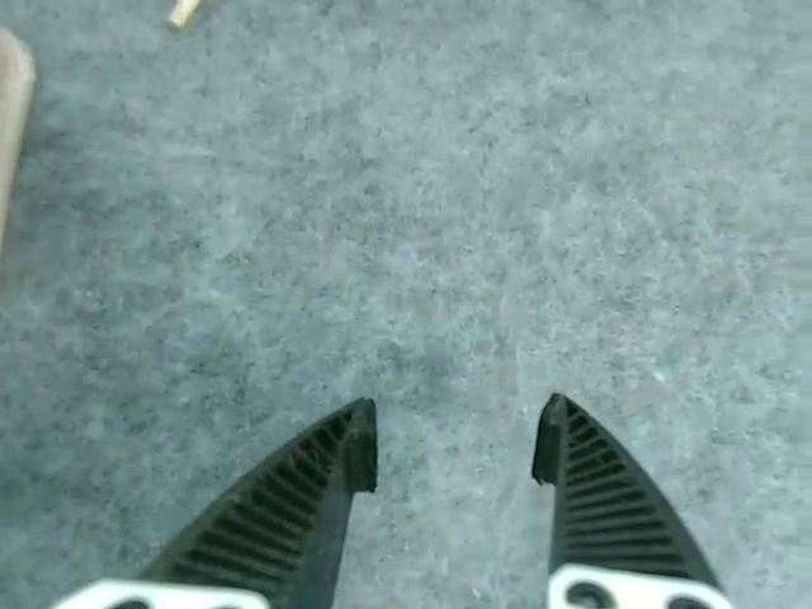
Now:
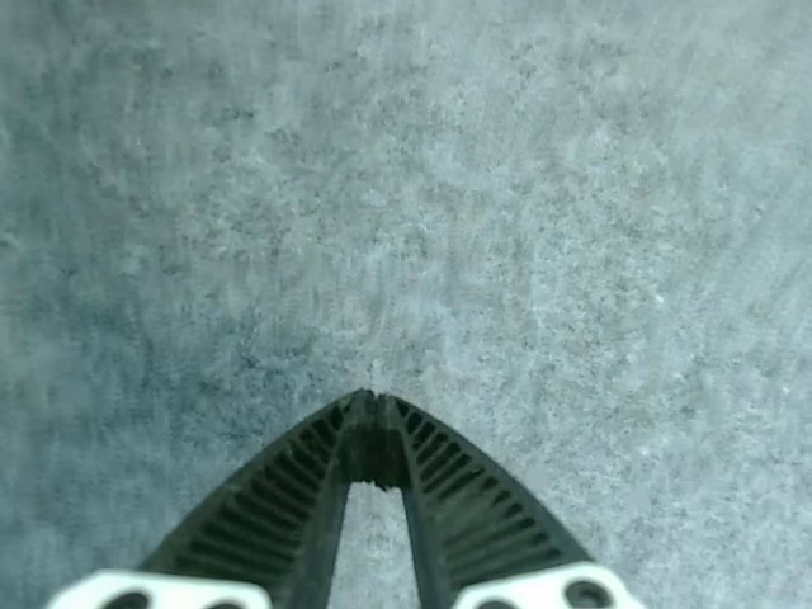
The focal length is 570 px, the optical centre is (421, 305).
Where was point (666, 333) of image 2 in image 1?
[672, 412]
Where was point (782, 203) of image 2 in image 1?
[786, 243]
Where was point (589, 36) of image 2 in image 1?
[551, 86]
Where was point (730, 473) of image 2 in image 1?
[756, 558]
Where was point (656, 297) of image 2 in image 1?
[657, 374]
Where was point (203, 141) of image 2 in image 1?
[153, 278]
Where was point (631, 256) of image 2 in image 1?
[624, 332]
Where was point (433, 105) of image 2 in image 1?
[390, 197]
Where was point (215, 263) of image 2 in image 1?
[182, 411]
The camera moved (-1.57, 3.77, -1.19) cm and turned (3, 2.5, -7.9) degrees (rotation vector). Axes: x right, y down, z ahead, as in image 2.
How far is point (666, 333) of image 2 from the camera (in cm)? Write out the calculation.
Match in image 1: (672, 412)
Lens distortion: small
Without the rotation = (672, 412) rotated by (-3, -2.5, 7.9) degrees = (627, 473)
Disparity in y = 473 - 333 = 140 px
Pixels from centre = 473 - 305 = 168 px
Depth = (focal length * move down - pixels from centre * move ahead) / disparity = (570 * 3.77 - 168 * (-1.19)) / 140 = (2148.9 - (-199.92)) / 140 = 2348.82 / 140 = 16.8 cm
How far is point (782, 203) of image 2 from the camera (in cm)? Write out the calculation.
Match in image 1: (786, 243)
Lens distortion: small
Without the rotation = (786, 243) rotated by (-3, -2.5, 7.9) degrees = (754, 322)
Disparity in y = 322 - 203 = 119 px
Pixels from centre = 322 - 305 = 17 px
Depth = (focal length * move down - pixels from centre * move ahead) / disparity = (570 * 3.77 - 17 * (-1.19)) / 119 = (2148.9 - (-20.23)) / 119 = 2169.13 / 119 = 18.2 cm
